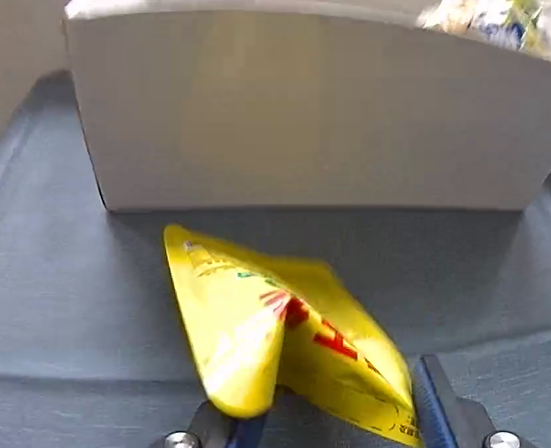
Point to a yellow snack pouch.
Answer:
(285,332)

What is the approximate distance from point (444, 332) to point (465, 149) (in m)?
0.112

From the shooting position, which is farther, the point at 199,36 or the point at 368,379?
the point at 199,36

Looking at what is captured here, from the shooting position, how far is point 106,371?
0.165m

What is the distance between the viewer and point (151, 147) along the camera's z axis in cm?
21.1

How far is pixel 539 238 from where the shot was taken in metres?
0.239

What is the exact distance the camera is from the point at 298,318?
0.369ft

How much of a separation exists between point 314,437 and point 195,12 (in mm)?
188

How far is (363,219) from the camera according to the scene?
238 mm

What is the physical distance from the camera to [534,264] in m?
0.223

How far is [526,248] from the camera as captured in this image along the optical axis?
0.761ft

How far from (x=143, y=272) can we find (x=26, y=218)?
3.77 inches

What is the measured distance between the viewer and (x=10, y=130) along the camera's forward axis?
28.6 cm

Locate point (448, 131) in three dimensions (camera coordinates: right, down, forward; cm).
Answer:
(9.7, -5.5, 21.4)

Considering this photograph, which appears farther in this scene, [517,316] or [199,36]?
[517,316]

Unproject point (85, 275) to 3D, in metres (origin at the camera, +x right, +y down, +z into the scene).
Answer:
(-0.102, 0.025, 0.199)

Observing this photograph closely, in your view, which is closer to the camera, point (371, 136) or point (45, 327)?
point (45, 327)

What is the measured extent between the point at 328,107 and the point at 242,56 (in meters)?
0.052
